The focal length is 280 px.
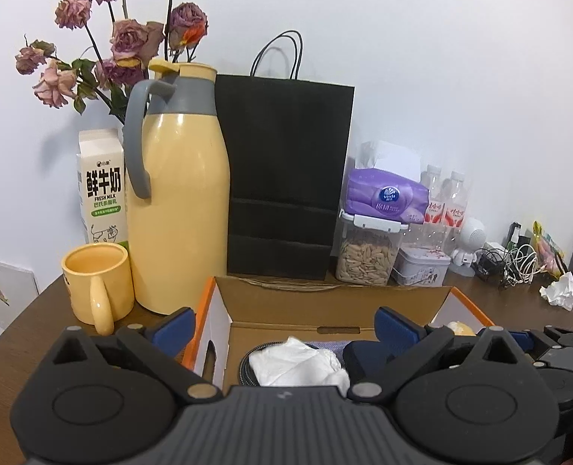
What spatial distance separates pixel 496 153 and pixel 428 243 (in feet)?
1.03

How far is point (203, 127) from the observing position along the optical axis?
29.8cm

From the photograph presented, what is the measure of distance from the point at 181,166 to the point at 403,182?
330 millimetres

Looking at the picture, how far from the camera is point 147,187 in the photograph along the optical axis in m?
0.27

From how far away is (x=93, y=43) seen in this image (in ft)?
0.97

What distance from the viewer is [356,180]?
1.410 feet

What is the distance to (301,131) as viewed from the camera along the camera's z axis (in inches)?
16.27

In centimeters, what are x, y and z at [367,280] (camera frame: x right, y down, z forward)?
(14.3, 8.5, 47.6)

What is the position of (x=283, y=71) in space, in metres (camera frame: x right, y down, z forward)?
(-0.005, -0.307, 0.474)

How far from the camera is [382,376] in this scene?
0.06 m

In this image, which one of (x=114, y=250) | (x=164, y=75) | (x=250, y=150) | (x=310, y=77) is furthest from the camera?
(x=310, y=77)

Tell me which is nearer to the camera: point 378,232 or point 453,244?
point 378,232

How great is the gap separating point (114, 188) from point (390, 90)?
0.54 metres

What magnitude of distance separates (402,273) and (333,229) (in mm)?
163

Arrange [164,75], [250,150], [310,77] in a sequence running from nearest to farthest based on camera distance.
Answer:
[164,75] → [250,150] → [310,77]

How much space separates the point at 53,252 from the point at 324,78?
0.79 metres

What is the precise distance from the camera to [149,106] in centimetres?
28.1

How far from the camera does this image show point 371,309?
0.34m

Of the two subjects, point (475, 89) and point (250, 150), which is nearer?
point (250, 150)

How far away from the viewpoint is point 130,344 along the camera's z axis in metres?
0.08

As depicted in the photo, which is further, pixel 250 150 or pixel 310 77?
pixel 310 77

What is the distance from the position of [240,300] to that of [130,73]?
0.34 meters

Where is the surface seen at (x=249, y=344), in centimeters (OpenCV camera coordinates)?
(-4.3, 13.0, 30.8)
